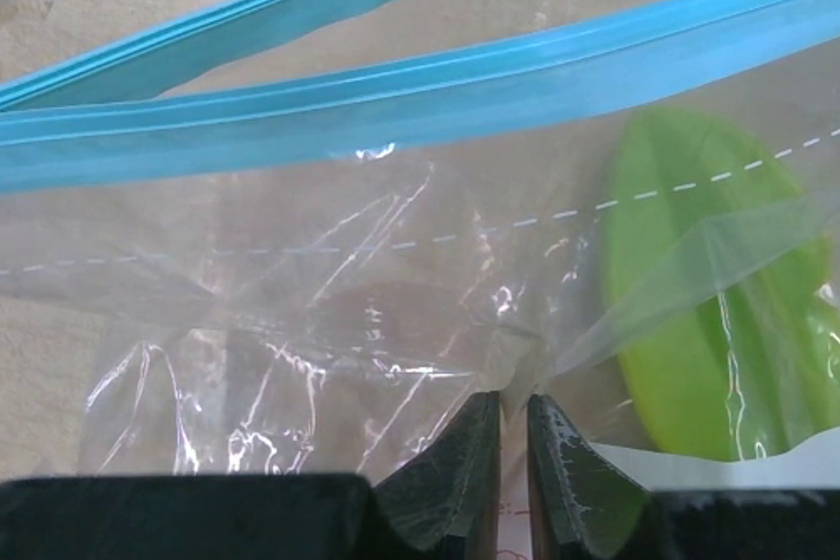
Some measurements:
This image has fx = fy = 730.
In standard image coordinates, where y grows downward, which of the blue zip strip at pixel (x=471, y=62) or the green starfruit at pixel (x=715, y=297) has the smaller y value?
the blue zip strip
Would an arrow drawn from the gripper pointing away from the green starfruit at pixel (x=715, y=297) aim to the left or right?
left
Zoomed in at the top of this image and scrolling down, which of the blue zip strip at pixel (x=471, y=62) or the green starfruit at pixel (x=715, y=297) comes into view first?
the blue zip strip
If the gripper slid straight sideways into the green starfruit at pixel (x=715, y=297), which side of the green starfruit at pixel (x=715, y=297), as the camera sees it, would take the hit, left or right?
left
